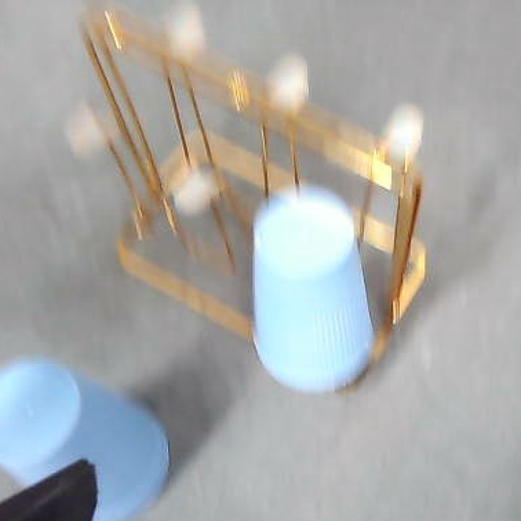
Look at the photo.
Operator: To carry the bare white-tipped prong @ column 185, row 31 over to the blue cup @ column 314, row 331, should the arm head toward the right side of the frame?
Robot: Yes.
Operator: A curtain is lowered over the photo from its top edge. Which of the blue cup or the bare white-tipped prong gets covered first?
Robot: The bare white-tipped prong.
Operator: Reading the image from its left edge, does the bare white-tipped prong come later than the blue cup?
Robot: No.
